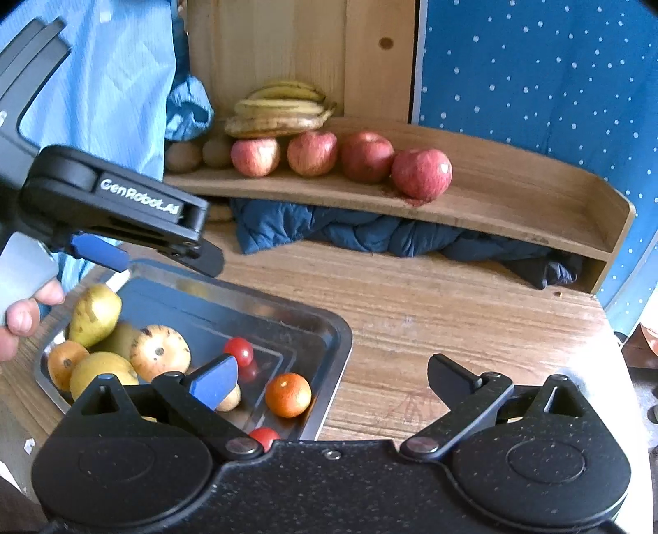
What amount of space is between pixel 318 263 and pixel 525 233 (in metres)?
0.243

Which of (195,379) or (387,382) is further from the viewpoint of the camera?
(387,382)

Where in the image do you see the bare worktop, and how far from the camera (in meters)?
[452, 312], 0.293 meters

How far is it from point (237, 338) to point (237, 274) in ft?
0.367

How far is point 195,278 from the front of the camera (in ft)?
0.998

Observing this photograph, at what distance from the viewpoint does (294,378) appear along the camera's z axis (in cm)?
21.1

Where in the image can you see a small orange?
(288, 394)

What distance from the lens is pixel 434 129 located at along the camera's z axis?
34.9 centimetres

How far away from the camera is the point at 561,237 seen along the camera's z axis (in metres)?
0.290

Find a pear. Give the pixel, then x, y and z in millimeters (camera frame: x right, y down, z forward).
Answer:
(95, 314), at (-225, 31, 227)

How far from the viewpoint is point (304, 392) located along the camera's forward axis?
206 millimetres

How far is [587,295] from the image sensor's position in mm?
308

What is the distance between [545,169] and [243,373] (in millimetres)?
441

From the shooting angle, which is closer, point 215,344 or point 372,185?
point 215,344

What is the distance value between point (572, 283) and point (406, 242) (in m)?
0.239

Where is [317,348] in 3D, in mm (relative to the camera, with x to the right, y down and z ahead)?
(-13, 57, 260)

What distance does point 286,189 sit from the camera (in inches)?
13.92

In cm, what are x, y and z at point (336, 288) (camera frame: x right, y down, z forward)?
(0.4, 0.7, 32.2)

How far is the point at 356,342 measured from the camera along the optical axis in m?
0.267

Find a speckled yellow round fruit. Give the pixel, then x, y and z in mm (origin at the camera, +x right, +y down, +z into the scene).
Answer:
(161, 357), at (-132, 59, 205)

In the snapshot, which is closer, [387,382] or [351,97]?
[387,382]
